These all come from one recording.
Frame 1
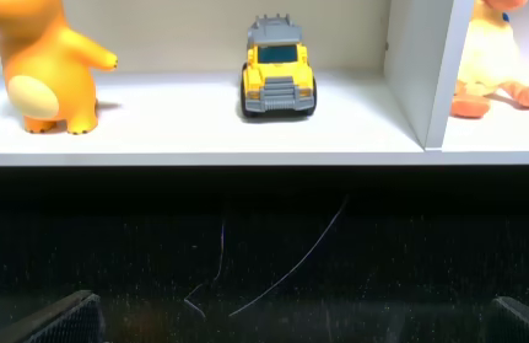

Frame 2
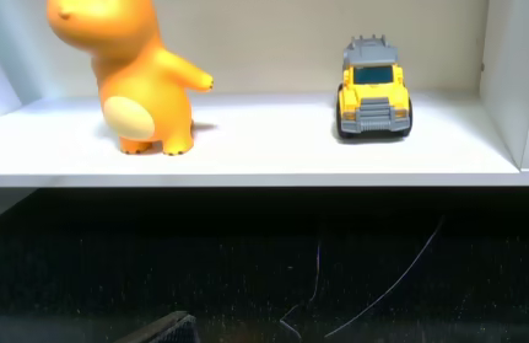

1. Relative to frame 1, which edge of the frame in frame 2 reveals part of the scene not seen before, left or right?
Left
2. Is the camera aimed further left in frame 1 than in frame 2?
No
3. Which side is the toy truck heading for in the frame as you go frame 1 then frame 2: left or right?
Right
